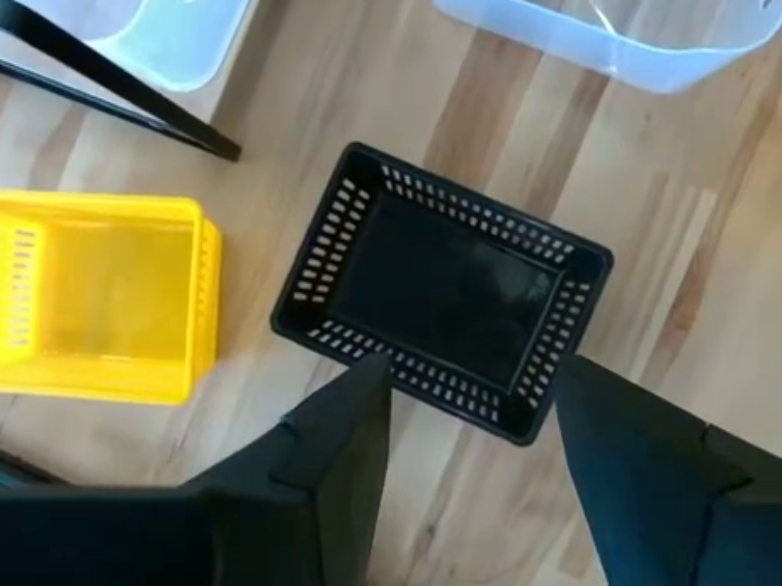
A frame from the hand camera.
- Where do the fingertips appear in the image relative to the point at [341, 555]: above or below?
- Above
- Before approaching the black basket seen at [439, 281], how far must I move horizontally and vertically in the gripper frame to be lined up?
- 0.008 meters left / 0.062 meters down
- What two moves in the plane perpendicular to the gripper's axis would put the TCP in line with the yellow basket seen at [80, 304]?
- 0.251 meters left / 0.083 meters down
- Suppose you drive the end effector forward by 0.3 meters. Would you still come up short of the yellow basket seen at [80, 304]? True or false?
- False
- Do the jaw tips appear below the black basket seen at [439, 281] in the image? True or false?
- True
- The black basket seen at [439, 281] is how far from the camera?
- Approx. 0.353 meters
